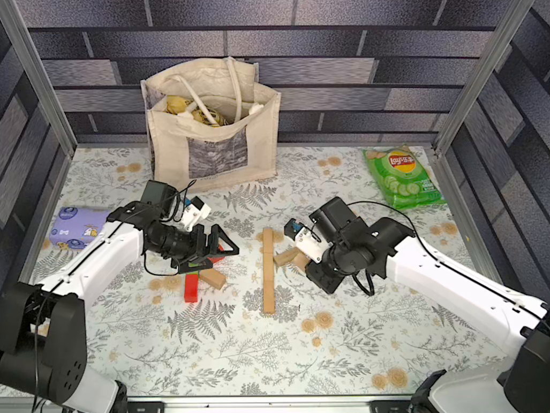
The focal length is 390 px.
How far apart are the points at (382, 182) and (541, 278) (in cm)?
41.1
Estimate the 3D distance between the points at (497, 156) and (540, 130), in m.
0.15
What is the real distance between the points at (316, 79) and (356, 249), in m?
0.64
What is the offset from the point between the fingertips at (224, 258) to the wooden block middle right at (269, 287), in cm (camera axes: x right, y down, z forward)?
10.6, 8.9, 10.2
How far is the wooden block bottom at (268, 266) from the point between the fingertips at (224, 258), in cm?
18.1
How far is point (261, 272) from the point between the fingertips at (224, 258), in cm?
16.7
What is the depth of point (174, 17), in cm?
95.4
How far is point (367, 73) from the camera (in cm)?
108.8
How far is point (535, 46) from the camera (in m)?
0.88
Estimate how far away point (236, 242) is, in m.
1.02
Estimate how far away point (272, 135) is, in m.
1.04
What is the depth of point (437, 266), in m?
0.52
